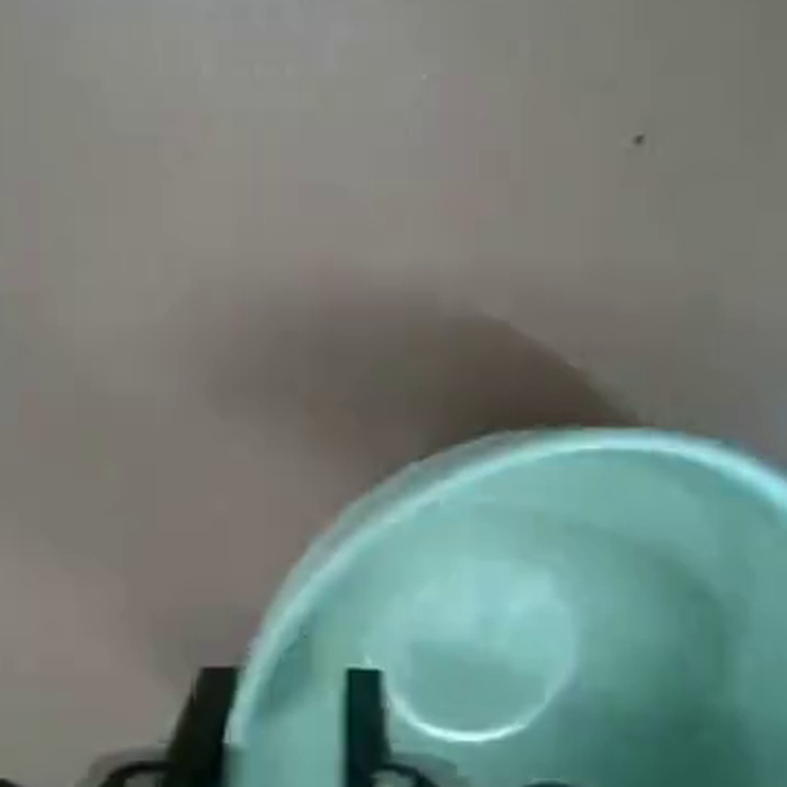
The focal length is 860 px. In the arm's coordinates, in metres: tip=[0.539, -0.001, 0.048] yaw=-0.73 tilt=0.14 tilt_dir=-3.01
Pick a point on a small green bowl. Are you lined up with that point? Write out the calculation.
Small green bowl: at (621, 614)
Where the gripper would land: (294, 708)
Error right in the picture ~ 0.065 m
Error up in the picture ~ 0.008 m
Picture right, in the arm's axes = (cos(yaw), sin(yaw)) = (cos(-0.73), sin(-0.73)) = (0.745, -0.667)
Picture up, in the arm's axes = (-sin(yaw), cos(yaw)) = (0.667, 0.745)
Move = error right * picture right + error up * picture up = 0.065 * (0.745, -0.667) + 0.008 * (0.667, 0.745) = (0.054, -0.037) m
Target = tip + move = (0.539, -0.001) + (0.054, -0.037) = (0.593, -0.038) m
Length of the move = sqrt(0.054**2 + (-0.037)**2) = 0.065 m
Lined up (within 0.02 m)? 0.065 >= 0.02, so no
